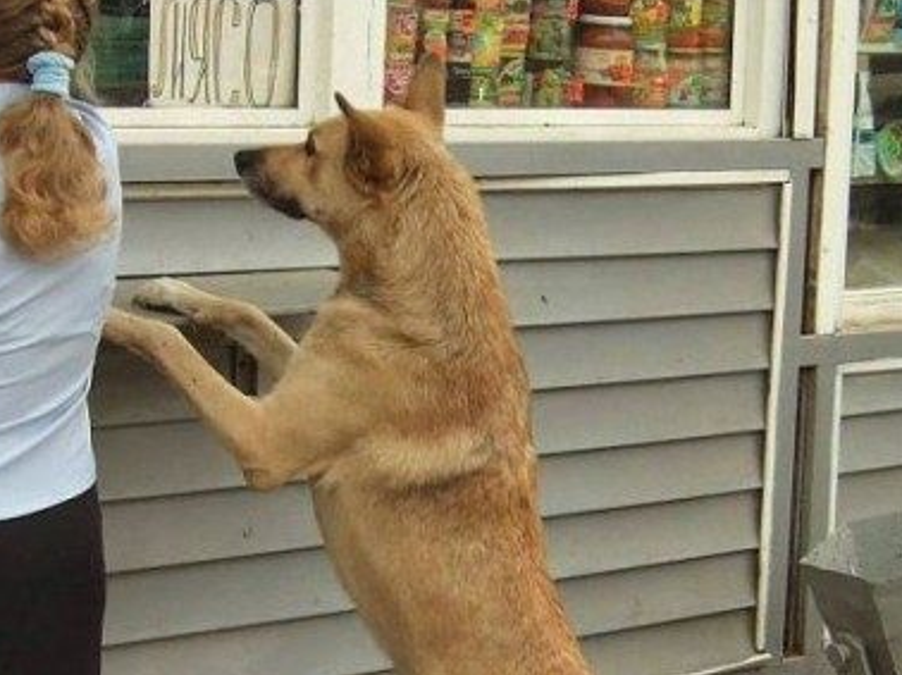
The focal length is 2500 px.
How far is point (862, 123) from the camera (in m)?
6.457
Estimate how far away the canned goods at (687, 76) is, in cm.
603.9
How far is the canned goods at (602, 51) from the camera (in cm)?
589.8
